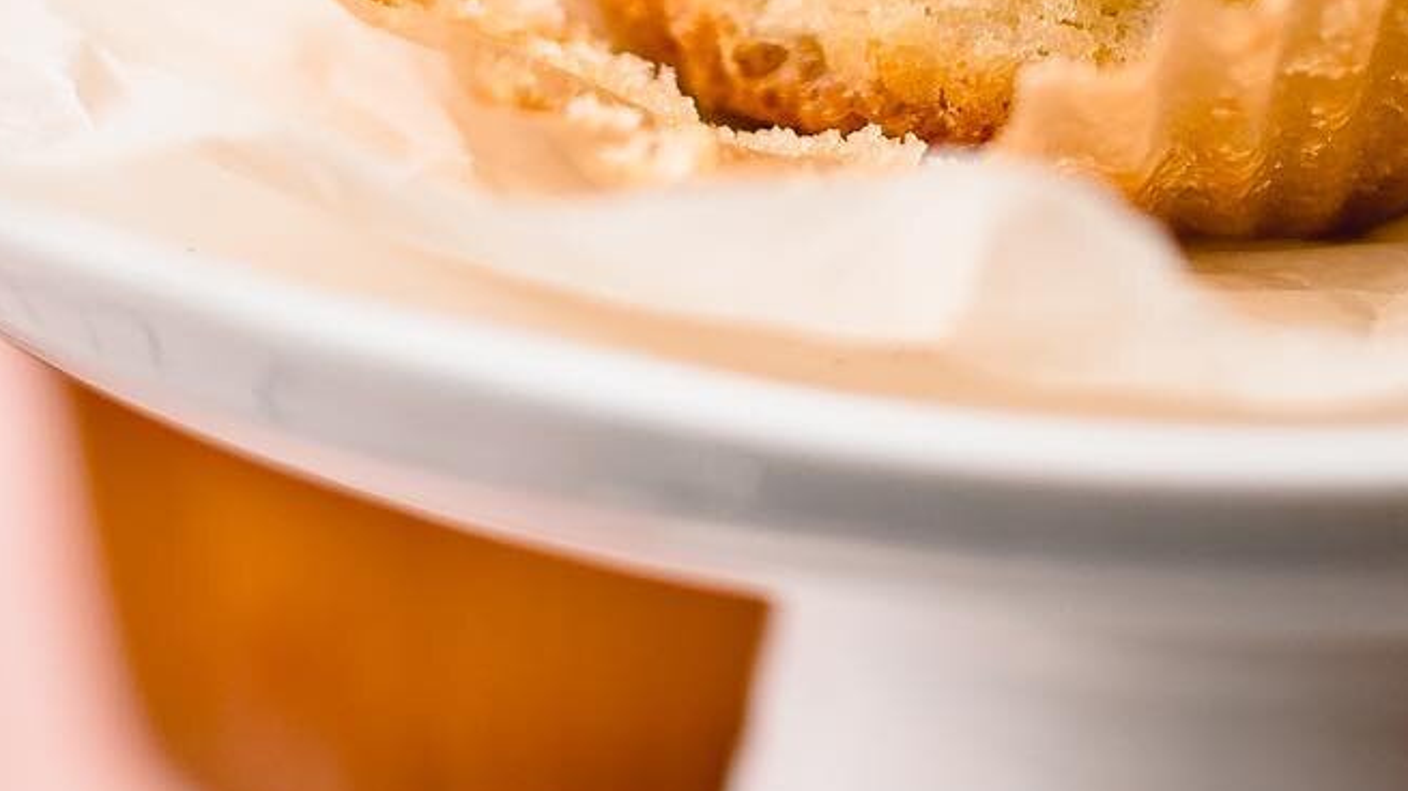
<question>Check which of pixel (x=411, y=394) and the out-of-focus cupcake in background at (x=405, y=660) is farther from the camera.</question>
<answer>The out-of-focus cupcake in background at (x=405, y=660).</answer>
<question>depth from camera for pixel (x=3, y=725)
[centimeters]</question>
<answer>About 47.7 cm.</answer>
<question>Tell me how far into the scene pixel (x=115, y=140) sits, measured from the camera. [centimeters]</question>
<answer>About 29.6 cm.</answer>
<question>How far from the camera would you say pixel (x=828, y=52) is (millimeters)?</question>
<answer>About 329 mm.</answer>
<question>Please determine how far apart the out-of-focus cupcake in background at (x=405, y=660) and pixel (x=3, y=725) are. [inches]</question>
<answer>About 1.9 in.</answer>
